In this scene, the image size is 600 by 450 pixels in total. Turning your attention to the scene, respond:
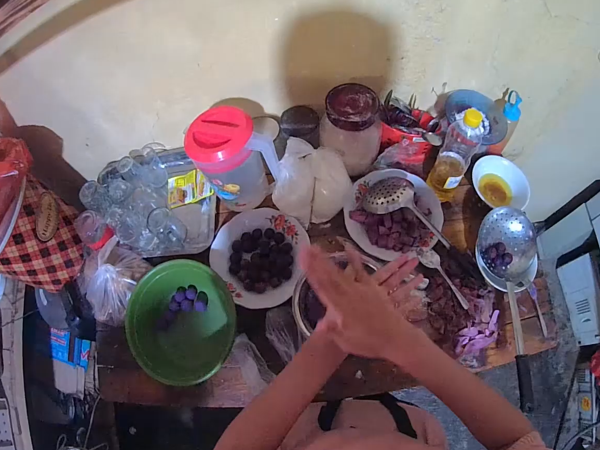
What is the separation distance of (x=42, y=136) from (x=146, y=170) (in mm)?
700

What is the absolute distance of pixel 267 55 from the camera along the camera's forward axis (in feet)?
1.785

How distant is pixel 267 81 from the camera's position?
1.980 feet

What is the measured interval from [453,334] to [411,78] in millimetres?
532

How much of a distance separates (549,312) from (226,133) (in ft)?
2.574

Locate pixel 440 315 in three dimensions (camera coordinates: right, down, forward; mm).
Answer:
(270, 174, 558)

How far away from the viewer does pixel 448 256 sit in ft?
2.010

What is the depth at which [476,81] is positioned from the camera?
58.2 cm

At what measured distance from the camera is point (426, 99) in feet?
2.127

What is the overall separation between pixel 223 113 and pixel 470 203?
57.4 cm

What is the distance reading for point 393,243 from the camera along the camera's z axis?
624 millimetres

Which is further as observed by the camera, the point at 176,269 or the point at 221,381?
the point at 176,269

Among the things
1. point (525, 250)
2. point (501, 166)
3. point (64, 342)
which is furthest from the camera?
point (64, 342)

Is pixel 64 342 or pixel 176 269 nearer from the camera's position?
pixel 176 269

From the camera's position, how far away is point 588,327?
1.038 metres

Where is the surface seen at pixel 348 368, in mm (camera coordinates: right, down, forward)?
(92, 279, 573)

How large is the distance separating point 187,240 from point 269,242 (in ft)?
0.634

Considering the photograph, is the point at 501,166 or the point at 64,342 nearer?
the point at 501,166

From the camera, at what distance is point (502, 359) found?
534 mm

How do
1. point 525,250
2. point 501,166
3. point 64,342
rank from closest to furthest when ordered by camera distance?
point 525,250
point 501,166
point 64,342

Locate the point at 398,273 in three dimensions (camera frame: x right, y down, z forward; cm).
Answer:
(13.4, 6.6, 41.8)

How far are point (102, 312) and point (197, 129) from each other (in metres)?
0.453

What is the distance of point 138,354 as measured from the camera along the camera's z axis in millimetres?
527
